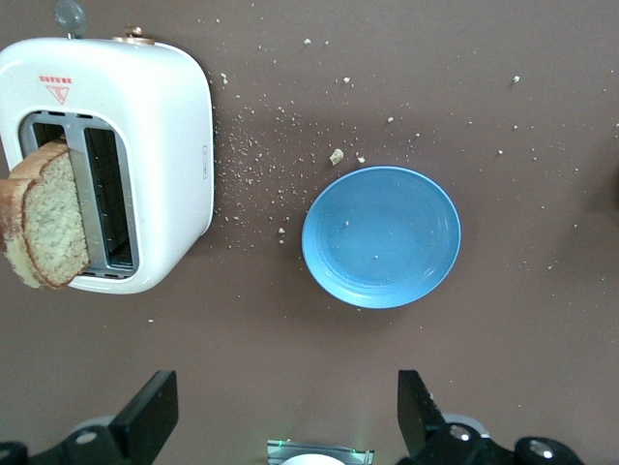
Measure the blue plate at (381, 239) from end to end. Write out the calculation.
True span ≈ 19.6 cm
Edge pixels: (302, 237), (460, 237)
Apparent span = 460 - 302 = 158 px
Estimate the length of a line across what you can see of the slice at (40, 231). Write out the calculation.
True span ≈ 10.1 cm
Edge pixels: (26, 157), (51, 288)
Apparent span = √((51 - 26)² + (288 - 157)²) = 133 px
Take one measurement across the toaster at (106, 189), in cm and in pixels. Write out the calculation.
True span ≈ 21.9 cm
Edge pixels: (106, 40), (106, 292)
Apparent span = 292 - 40 = 252 px
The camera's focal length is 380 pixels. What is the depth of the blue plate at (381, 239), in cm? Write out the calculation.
Distance from the camera = focal length · true span / apparent span = 380 · 19.6 / 158 = 47.1 cm
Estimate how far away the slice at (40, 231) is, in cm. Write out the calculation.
Distance from the camera = focal length · true span / apparent span = 380 · 10.1 / 133 = 28.9 cm
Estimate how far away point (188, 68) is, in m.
0.373
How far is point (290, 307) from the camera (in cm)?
55.0
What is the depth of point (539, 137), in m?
0.428
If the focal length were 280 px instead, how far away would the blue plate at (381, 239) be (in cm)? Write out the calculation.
Distance from the camera = focal length · true span / apparent span = 280 · 19.6 / 158 = 34.7 cm
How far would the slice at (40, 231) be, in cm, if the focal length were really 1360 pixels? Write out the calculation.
Distance from the camera = focal length · true span / apparent span = 1360 · 10.1 / 133 = 103.3 cm
